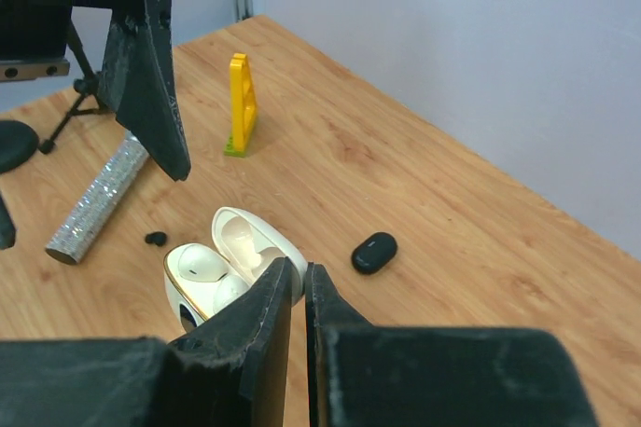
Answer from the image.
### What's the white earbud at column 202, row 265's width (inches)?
Looks like 0.7 in.

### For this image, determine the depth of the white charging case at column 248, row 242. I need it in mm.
It's about 158 mm away.

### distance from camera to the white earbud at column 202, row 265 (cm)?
About 15.1 cm from the camera.

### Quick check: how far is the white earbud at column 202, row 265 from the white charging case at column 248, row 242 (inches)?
The distance is about 0.8 in.

